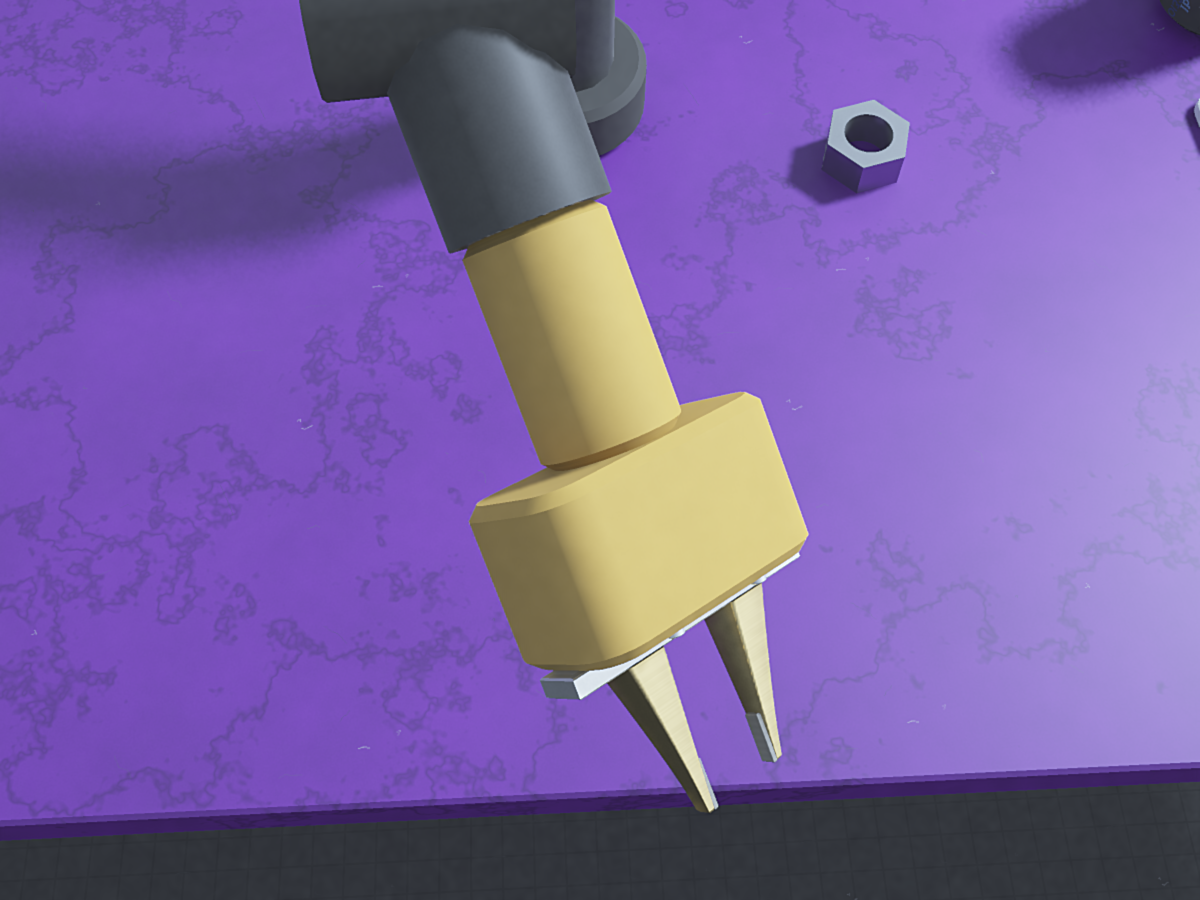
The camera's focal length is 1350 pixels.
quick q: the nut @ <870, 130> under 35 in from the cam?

Yes

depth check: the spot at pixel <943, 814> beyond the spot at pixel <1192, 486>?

Yes

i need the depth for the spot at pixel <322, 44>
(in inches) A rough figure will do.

13

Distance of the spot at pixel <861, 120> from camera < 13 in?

No

